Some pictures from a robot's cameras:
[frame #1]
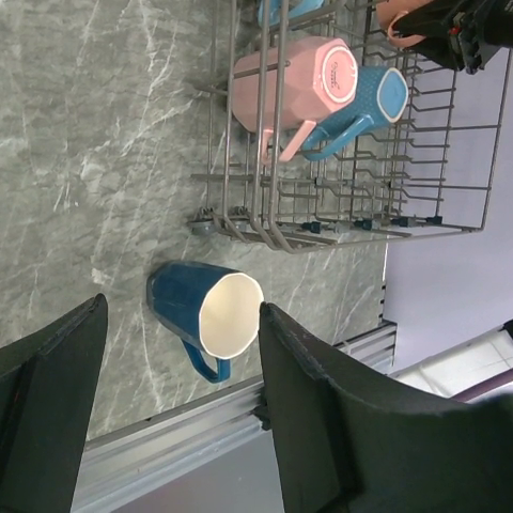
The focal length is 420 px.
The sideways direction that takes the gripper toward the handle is right.
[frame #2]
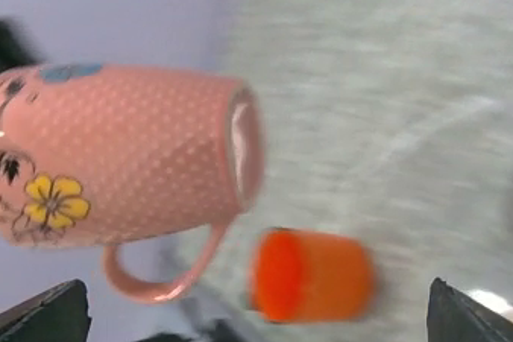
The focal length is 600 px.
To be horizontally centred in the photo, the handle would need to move right.
